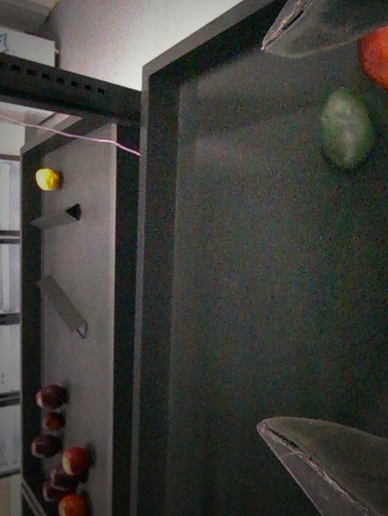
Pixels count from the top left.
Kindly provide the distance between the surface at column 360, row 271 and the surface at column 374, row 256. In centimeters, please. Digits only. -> 2.6
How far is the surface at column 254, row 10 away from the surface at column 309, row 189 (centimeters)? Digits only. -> 26.4
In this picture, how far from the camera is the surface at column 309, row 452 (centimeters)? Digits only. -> 8.0
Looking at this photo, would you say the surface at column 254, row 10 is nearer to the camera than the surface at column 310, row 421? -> No
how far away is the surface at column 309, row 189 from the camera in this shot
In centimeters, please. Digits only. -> 61.0
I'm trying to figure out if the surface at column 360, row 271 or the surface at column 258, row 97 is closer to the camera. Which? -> surface at column 360, row 271
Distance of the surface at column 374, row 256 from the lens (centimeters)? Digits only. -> 52.7
